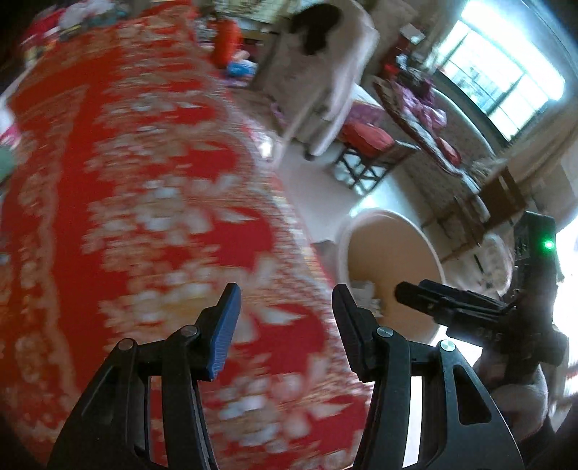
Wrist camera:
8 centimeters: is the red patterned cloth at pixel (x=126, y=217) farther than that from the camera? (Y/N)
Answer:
Y
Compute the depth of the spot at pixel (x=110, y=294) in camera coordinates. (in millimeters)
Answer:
139 millimeters
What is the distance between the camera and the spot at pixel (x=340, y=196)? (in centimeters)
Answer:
142.2 centimeters
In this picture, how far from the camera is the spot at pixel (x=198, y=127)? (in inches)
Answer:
10.0 inches
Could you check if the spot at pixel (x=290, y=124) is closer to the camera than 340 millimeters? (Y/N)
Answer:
N
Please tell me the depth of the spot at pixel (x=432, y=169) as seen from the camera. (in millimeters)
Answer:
1727 millimeters
